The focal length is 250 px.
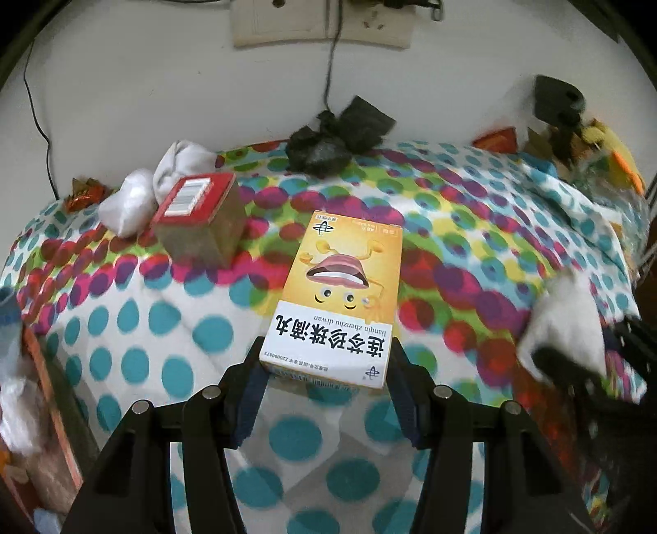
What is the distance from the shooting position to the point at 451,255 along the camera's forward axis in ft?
0.545

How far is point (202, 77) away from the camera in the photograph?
6.32 inches

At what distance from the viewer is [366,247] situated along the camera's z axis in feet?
0.396

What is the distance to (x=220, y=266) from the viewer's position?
149 mm

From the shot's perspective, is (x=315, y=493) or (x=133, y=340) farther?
(x=133, y=340)

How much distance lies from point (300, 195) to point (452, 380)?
0.170 meters

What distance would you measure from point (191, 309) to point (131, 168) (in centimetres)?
22.5

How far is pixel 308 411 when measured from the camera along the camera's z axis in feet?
0.361

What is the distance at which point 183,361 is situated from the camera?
0.386ft

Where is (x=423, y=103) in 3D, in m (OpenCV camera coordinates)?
(0.112, -0.204, 0.227)

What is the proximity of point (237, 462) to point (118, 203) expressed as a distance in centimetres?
20.0

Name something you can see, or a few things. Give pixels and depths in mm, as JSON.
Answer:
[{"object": "yellow medicine box", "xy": [341, 296], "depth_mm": 105}, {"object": "dotted tablecloth", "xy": [144, 329], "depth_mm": 125}, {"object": "black plastic bag", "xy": [337, 140], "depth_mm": 191}]

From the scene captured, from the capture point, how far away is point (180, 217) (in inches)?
4.65

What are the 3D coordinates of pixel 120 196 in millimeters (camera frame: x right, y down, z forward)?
(-166, -66, 145)

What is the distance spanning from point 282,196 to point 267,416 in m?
0.158

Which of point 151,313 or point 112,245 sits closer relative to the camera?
point 151,313

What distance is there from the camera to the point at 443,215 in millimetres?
190

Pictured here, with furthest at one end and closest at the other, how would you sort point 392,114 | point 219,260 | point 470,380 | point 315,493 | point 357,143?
point 392,114 > point 357,143 > point 219,260 > point 470,380 > point 315,493
